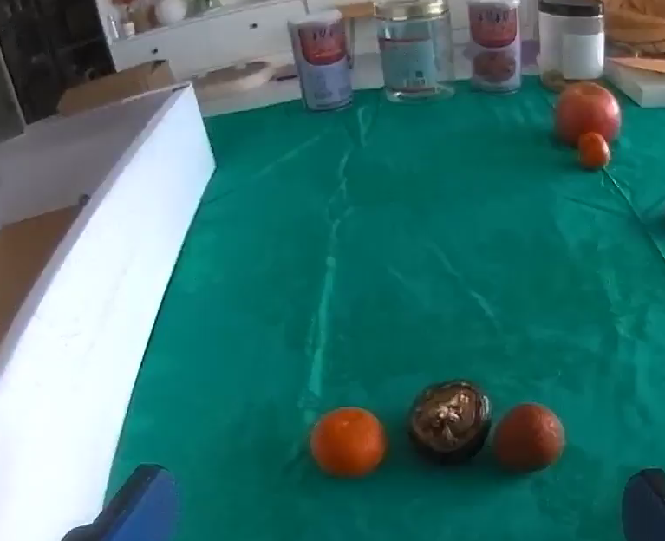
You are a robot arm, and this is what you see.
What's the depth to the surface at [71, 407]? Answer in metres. 0.246 m
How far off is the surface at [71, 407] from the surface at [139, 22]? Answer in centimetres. 318.1 cm
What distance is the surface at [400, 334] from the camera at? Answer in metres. 0.316 m
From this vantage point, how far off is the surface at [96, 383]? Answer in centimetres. 27.6 cm
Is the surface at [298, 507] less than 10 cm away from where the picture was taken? no
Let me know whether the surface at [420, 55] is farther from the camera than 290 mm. yes
